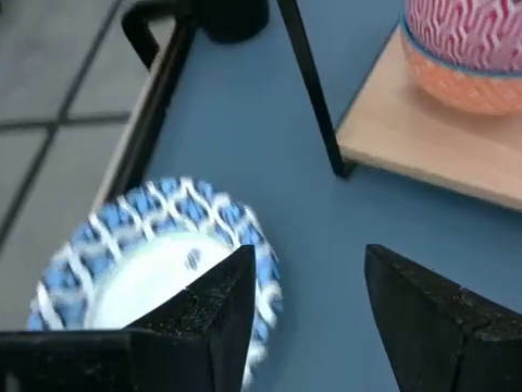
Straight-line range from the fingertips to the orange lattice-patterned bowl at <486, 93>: 0.156 m.
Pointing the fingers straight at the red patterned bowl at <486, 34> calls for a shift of 0.088 m to the right and 0.072 m up.
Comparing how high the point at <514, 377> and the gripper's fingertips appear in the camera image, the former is lower.
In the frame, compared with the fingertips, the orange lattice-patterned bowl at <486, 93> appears higher.
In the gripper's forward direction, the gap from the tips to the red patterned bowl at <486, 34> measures 0.085 m.
